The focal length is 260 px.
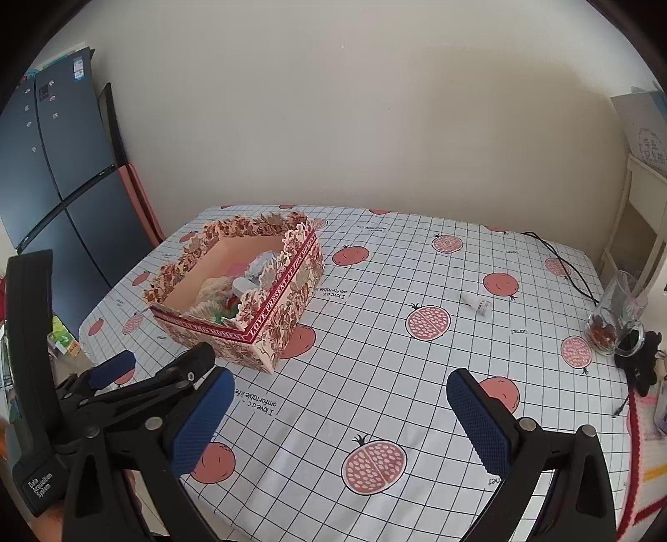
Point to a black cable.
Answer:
(559,262)

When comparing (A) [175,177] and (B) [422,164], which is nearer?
(B) [422,164]

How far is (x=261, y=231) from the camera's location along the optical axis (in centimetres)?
46.0

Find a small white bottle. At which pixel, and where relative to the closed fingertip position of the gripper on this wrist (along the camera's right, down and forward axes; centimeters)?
(475,305), offset (21.4, -1.9, 23.1)

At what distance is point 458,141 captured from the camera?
1.540 ft

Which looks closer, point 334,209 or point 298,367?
point 298,367

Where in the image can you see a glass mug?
(616, 321)

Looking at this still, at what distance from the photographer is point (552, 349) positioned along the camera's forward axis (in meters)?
0.275

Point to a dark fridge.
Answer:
[54, 166]

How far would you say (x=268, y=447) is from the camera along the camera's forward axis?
10.08 inches

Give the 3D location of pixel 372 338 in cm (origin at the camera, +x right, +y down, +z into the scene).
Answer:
(4.8, 6.2, 35.4)

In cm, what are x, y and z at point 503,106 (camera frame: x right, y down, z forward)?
(36.0, -40.9, 35.7)

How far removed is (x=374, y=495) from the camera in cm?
20.3

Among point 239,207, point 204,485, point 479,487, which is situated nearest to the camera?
point 479,487

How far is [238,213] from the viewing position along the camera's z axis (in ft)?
2.563

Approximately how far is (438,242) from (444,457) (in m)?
0.406

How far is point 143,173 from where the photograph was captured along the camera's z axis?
110.7 cm

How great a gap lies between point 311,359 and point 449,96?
0.603 metres

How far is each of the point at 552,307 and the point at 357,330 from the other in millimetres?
343

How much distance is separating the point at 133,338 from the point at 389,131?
0.765 meters

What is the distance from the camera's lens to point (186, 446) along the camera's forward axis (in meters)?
0.061
